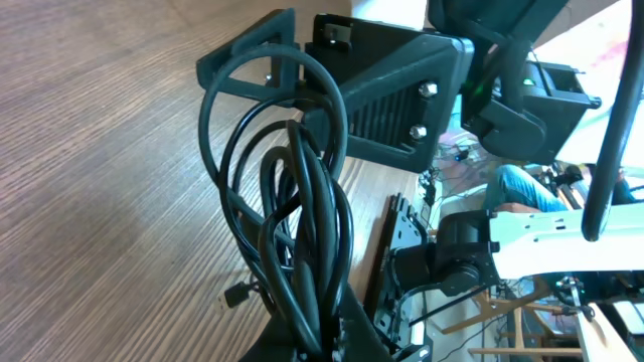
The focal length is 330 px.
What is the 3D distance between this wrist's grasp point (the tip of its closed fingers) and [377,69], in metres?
0.096

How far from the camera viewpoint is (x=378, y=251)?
495mm

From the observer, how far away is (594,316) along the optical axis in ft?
3.861

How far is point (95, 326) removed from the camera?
232mm

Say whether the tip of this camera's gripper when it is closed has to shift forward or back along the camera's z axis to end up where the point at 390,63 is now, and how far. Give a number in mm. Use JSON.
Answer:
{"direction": "forward", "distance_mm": 45}

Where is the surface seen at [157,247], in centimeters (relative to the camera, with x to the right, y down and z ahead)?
(-14.3, 5.7, 28.0)

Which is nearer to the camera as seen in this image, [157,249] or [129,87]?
[157,249]

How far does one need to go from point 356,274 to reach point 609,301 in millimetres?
1223

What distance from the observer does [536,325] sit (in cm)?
211.4

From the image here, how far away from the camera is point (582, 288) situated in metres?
1.197

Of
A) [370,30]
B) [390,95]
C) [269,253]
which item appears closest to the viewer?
[269,253]

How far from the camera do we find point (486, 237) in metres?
0.368

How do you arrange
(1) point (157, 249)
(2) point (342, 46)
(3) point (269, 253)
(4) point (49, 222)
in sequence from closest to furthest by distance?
(3) point (269, 253), (2) point (342, 46), (4) point (49, 222), (1) point (157, 249)

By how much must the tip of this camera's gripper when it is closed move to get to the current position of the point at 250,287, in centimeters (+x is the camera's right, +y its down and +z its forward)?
(-7.2, 7.1, 23.0)

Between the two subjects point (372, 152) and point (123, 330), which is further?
point (123, 330)

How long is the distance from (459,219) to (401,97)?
0.296 m

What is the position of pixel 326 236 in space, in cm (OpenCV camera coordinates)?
(0.1, 1.4, 8.7)

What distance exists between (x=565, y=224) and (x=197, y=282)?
36.5cm

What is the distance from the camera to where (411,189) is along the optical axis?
2.069 feet

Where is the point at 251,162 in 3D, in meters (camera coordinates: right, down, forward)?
(-0.084, -0.023, 0.383)

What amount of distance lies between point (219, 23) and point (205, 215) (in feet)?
0.871

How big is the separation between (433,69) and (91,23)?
0.331 meters

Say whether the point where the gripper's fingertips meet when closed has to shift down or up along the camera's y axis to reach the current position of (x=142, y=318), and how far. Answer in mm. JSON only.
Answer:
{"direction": "down", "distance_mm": 73}

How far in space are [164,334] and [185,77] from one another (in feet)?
0.852

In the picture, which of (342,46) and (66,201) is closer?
(342,46)

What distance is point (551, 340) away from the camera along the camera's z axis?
79.67 inches

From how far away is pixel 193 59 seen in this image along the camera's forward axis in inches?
14.84
